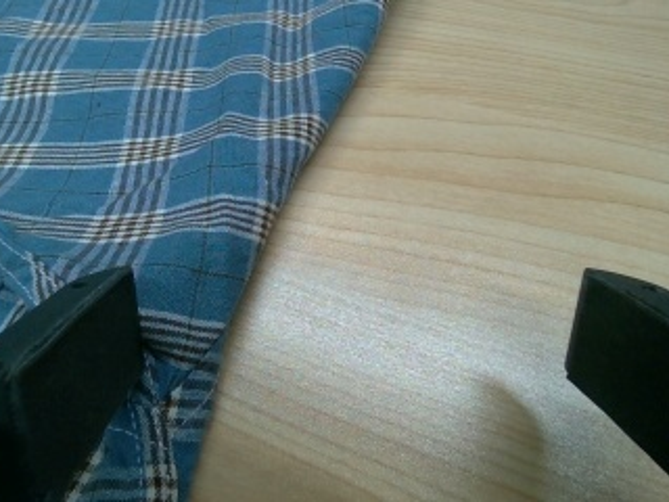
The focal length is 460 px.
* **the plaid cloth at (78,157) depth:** 0.135 meters
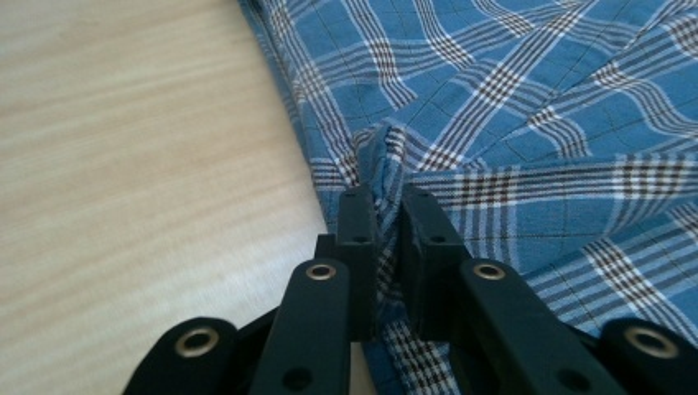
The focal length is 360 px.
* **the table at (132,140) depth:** 0.151 meters
